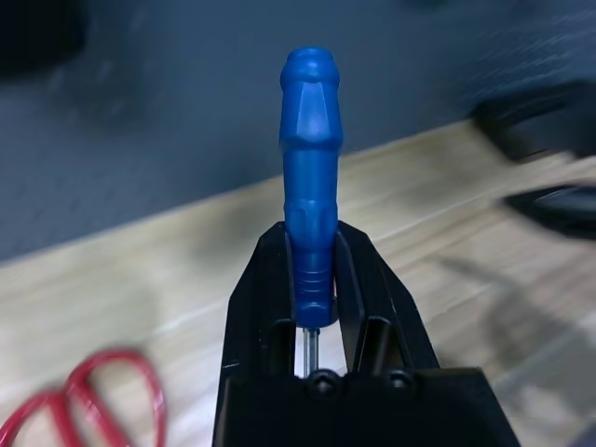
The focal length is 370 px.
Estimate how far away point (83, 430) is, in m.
0.223
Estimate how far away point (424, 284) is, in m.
0.316
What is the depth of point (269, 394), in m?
0.063
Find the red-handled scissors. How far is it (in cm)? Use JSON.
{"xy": [77, 388], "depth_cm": 23.0}
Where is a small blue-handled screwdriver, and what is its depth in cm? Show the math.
Location: (311, 135)
Opposite edges: (285, 210), (336, 210)
Size in the image = 336 - 285 = 51 px
Physical size ~ 1.6 cm
Depth = focal length * physical size / size in the image = 370 * 1.6 / 51 = 11.6 cm
